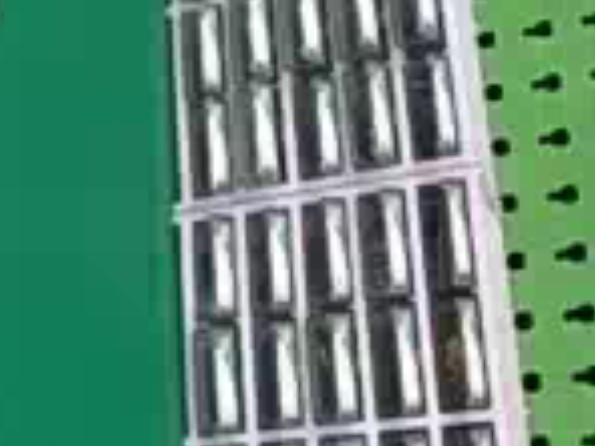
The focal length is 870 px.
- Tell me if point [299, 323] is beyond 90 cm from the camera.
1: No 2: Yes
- 1
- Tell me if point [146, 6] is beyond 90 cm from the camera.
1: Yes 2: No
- 2
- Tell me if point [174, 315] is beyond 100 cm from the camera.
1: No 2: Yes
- 1
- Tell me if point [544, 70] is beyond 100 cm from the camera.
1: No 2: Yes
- 1
